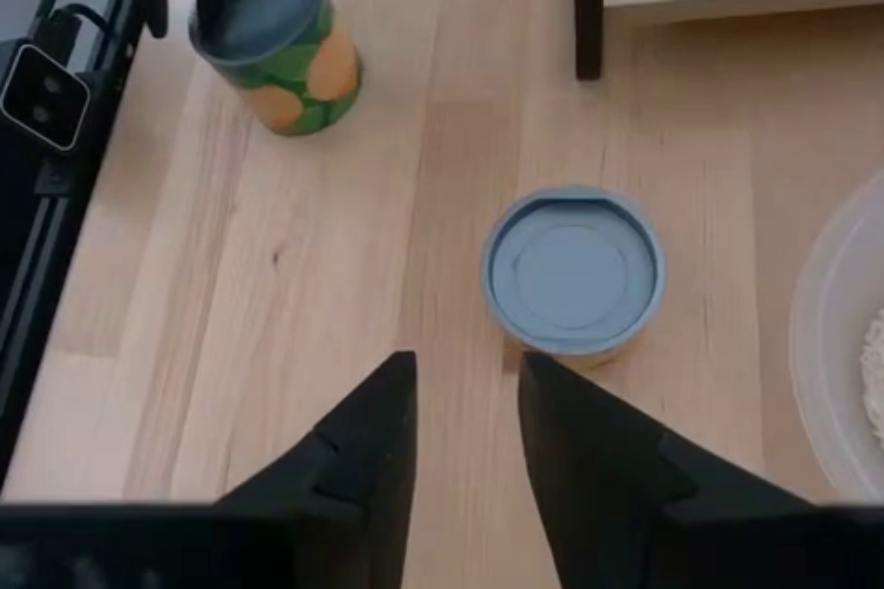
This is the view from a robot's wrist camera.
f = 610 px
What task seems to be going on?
The gripper seems to be reaching toward the small round container with the blue-grey lid, perhaps to pick it up.
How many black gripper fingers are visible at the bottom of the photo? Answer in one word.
Two
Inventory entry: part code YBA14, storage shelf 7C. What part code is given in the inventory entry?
The part code given is YBA14.
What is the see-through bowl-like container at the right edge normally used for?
It is normally used for holding things such as food or ingredients.
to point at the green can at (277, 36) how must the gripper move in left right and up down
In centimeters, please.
Left: 7.1 cm, up: 6.5 cm.
